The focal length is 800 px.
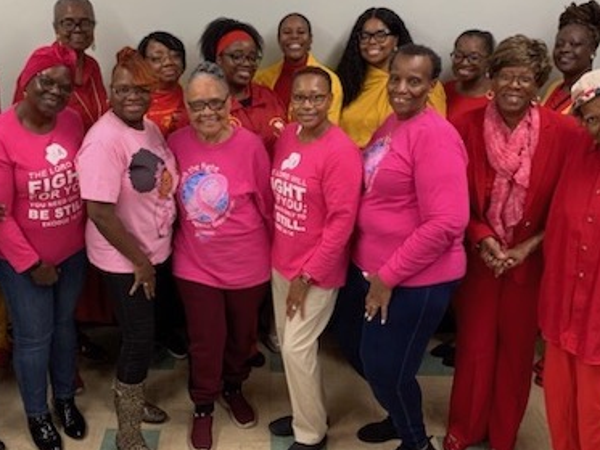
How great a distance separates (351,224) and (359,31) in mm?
1300

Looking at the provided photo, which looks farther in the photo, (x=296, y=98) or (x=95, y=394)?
(x=95, y=394)

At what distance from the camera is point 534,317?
2.72 m

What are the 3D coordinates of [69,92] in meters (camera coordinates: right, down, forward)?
(-0.73, -0.42, 2.51)

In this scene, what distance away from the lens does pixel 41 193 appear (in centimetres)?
252

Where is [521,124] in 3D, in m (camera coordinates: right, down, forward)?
(0.68, -0.31, 2.51)

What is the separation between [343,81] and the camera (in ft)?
11.5

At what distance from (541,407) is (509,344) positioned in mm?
739

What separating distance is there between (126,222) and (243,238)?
0.39 meters

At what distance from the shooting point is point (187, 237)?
273 cm

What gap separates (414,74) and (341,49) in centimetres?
133

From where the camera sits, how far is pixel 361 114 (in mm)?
3349

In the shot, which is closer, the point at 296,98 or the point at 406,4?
the point at 296,98

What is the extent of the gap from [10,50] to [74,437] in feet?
5.87

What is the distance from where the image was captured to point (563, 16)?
355cm

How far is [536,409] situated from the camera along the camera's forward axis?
335 centimetres

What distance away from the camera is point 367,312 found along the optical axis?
257 centimetres

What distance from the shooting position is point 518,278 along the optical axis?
2.65m

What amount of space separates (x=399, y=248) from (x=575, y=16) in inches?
64.8

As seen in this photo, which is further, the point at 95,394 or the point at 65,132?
the point at 95,394

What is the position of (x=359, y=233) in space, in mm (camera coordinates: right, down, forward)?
(193, 29, 2630)
